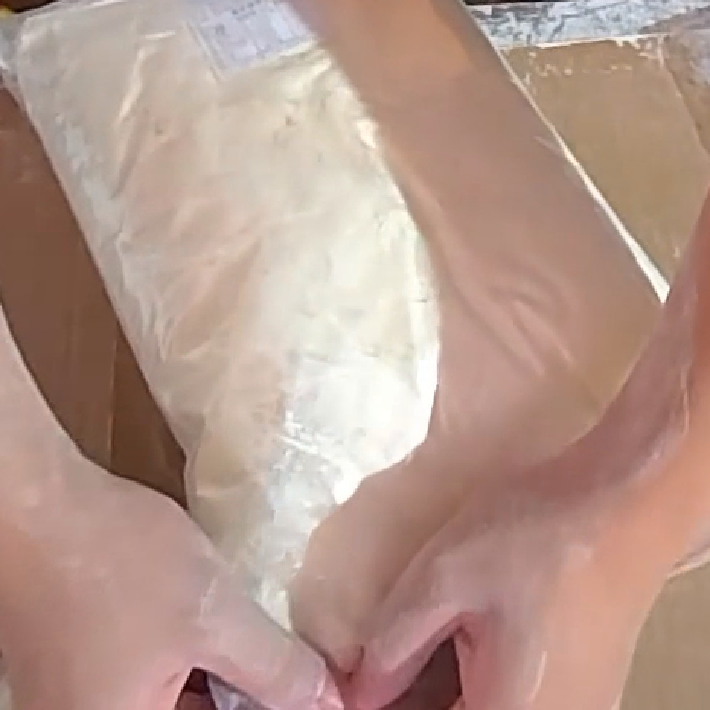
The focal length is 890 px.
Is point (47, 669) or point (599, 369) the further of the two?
point (599, 369)

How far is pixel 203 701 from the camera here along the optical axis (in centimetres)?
29.6

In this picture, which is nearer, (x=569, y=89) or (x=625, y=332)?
(x=625, y=332)

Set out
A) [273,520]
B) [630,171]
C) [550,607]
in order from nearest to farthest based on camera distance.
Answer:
[550,607], [273,520], [630,171]

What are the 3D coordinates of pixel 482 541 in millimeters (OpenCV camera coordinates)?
(38, 55, 268)

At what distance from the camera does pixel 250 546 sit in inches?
12.05

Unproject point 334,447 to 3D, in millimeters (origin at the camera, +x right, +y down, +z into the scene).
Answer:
(-6, 30, 300)

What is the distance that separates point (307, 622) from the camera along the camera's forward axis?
0.989 feet

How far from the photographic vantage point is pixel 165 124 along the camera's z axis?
340 millimetres

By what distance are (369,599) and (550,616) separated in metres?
0.069

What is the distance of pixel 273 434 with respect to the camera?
0.298 m

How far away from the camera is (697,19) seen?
16.57 inches

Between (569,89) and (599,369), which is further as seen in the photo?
(569,89)

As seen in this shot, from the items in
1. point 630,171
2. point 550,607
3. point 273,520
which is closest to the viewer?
point 550,607

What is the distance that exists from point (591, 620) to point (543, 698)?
0.026m

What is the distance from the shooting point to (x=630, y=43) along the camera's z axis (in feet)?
1.374

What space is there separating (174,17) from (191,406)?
0.154 m

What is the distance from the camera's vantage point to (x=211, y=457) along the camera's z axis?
31.3 centimetres

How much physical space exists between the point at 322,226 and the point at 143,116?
0.293ft

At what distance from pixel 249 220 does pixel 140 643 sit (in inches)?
5.54

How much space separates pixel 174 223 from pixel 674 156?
0.227 m

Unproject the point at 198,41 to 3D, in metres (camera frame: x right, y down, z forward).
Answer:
(-0.060, -0.122, 0.343)

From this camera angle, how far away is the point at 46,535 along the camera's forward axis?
10.37 inches
